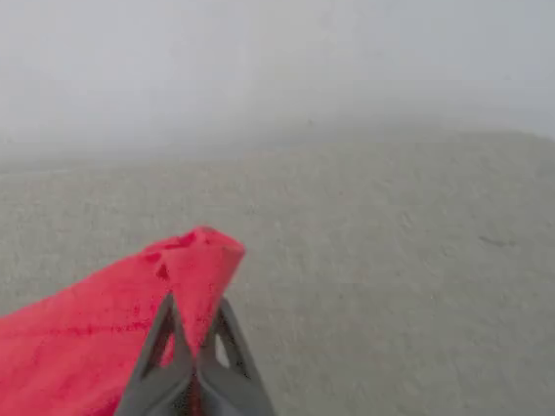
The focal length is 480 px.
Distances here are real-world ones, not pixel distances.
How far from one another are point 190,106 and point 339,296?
8.68 inches

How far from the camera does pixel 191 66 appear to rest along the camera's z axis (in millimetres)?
378

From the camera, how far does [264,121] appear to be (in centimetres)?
43.7

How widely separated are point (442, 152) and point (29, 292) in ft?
0.968

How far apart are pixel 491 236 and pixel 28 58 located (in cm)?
34.5

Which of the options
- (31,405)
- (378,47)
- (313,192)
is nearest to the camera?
(31,405)

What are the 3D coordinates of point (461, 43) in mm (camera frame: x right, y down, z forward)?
(139, -126, 405)

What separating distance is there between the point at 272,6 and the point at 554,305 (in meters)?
0.258

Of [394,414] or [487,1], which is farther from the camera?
[487,1]

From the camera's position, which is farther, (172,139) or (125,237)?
(172,139)

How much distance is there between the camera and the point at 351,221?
1.027 feet

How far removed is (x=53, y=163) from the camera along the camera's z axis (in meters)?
0.435

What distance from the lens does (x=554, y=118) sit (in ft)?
1.593

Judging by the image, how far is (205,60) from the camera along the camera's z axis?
14.81 inches

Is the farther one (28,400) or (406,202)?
(406,202)

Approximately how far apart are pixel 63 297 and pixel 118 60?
0.203 m

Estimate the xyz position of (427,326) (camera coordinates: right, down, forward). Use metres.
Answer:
(0.079, 0.064, 0.270)

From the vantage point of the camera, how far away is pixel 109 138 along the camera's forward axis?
1.383 ft

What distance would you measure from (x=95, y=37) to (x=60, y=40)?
2.6cm

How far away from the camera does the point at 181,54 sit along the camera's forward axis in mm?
368

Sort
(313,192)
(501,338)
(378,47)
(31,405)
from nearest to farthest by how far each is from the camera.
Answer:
(31,405), (501,338), (313,192), (378,47)

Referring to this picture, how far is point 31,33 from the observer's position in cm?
33.0

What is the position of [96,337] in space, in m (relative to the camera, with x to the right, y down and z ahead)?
(-0.091, 0.065, 0.227)
